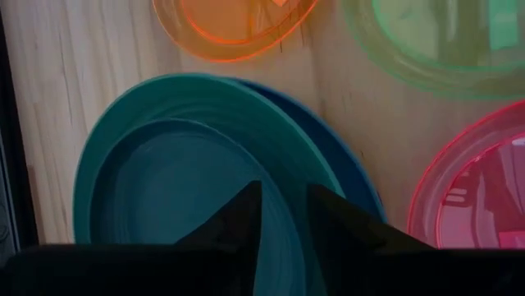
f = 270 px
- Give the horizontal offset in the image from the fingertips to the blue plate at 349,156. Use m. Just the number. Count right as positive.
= 0.04
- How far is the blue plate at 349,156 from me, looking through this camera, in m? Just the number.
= 0.17
